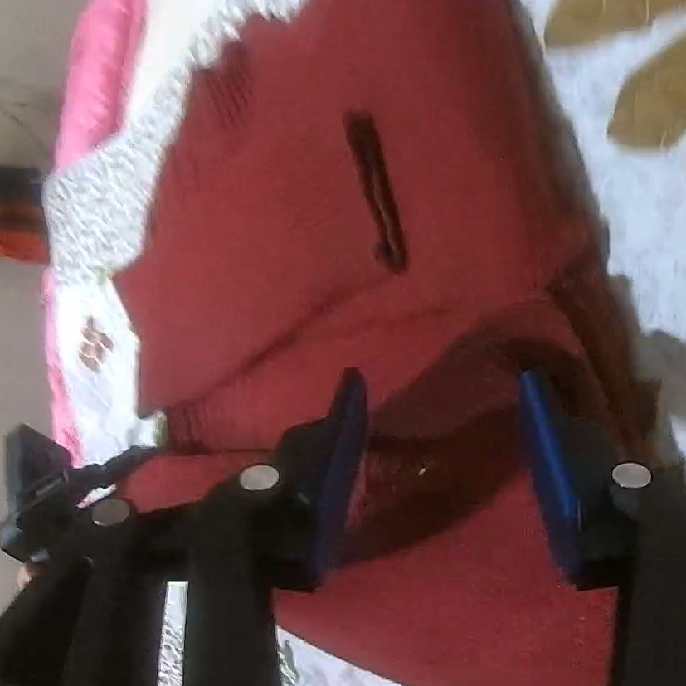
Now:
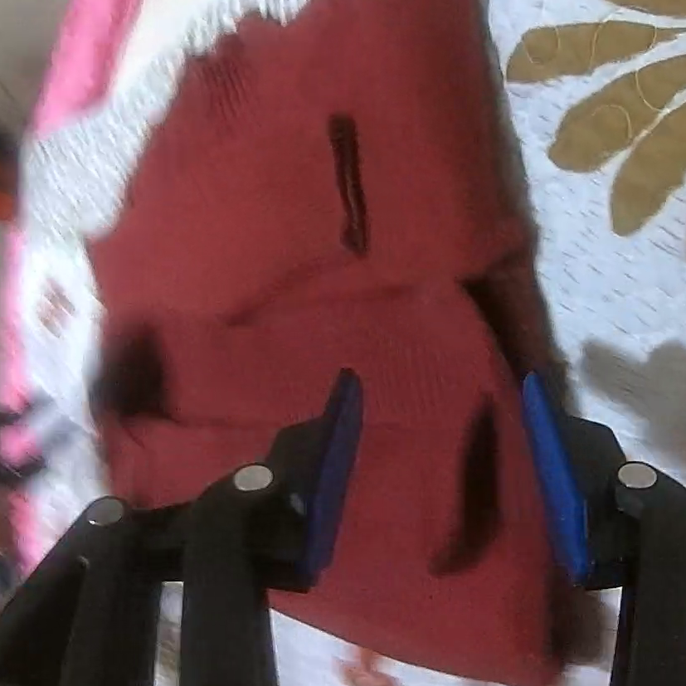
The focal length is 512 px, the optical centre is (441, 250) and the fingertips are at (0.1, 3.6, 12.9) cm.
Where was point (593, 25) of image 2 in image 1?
out of view
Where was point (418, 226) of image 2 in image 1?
[460, 233]
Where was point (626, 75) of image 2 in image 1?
out of view
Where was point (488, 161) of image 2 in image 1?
[534, 148]
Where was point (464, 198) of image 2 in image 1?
[509, 195]
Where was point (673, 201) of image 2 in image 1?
out of view
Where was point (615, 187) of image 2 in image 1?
out of view
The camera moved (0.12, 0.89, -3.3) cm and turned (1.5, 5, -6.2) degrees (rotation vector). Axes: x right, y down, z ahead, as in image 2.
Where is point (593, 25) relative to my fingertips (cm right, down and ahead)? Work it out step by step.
Match in image 1: out of view, so can't triangulate
Depth ≈ 16.1 cm
Right of the camera ≈ 5.3 cm
Down from the camera ≈ -7.9 cm
Offset = (right, down, depth) − fingertips = (5.3, -7.9, 16.1) − (0.1, 3.6, 12.9) = (5.2, -11.5, 3.2) cm
Is that point where the fingertips would close? no
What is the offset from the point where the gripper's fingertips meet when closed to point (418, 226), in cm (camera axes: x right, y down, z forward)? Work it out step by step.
Match in image 1: (460, 233)
Lens distortion: small
Corrected for the turn = (460, 233) rotated by (-1.5, -5, 6.2) degrees = (416, 246)
Parallax in y = 246 − 226 = 20 px
Pixels from centre = 246 − 250 = -4 px
Depth = (focal length × move down − pixels from centre × move ahead) ÷ parallax = (512 × 0.89 − (-4) × (-3.3)) ÷ 20 = (455.68 − 13.2) ÷ 20 = 442.48 ÷ 20 = 22.1 cm
Right of the camera = (x − centre x) × depth ÷ focal length = (418 − 441) × 22.1 ÷ 512 = -1.0 cm
Down from the camera = (y − centre y) × depth ÷ focal length = (226 − 250) × 22.1 ÷ 512 = -1.0 cm
Offset = (right, down, depth) − fingertips = (-1.0, -1.0, 22.1) − (0.1, 3.6, 12.9) = (-1.1, -4.6, 9.2) cm
Is that point where the fingertips would close? no
